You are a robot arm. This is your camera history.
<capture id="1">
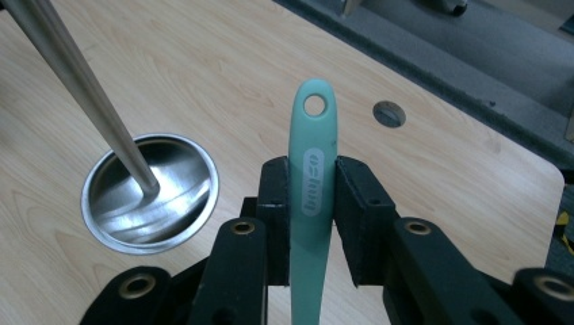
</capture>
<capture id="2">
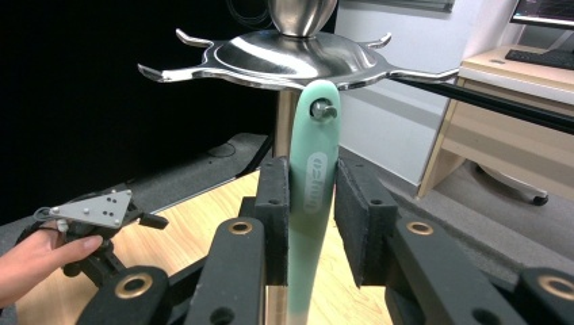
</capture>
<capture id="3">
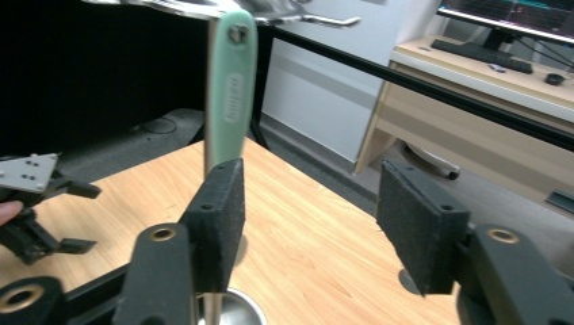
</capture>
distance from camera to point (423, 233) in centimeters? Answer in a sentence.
The depth of point (423, 233) is 7.5 centimeters.
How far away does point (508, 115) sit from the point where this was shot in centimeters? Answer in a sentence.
By my estimate, point (508, 115) is 90.7 centimeters from the camera.
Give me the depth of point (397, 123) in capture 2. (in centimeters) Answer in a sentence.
From the lens, point (397, 123) in capture 2 is about 156.2 centimeters away.
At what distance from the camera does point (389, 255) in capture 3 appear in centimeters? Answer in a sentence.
Relative to the camera, point (389, 255) in capture 3 sits at a depth of 53.0 centimeters.
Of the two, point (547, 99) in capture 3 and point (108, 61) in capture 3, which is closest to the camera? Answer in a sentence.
Checking point (547, 99) in capture 3 against point (108, 61) in capture 3, the one with less depth is point (547, 99) in capture 3.
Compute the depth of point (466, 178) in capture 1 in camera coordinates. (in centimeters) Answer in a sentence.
The camera is separated from point (466, 178) in capture 1 by 38.8 centimeters.
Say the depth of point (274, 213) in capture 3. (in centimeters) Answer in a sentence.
By my estimate, point (274, 213) in capture 3 is 57.4 centimeters from the camera.
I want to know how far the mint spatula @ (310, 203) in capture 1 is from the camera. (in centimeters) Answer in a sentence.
The depth of the mint spatula @ (310, 203) in capture 1 is 10.4 centimeters.
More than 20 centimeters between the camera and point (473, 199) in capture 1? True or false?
true
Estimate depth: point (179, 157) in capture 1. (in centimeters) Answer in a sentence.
The z-distance from the camera to point (179, 157) in capture 1 is 35.6 centimeters.
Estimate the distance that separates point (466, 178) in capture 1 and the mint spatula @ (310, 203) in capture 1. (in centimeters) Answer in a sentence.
The real-world distance between point (466, 178) in capture 1 and the mint spatula @ (310, 203) in capture 1 is approximately 36.5 centimeters.
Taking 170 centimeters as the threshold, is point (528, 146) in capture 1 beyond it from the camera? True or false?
false
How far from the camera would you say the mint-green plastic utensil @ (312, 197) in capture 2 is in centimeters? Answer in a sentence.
The mint-green plastic utensil @ (312, 197) in capture 2 lies at roughly 10.6 centimeters from the camera.
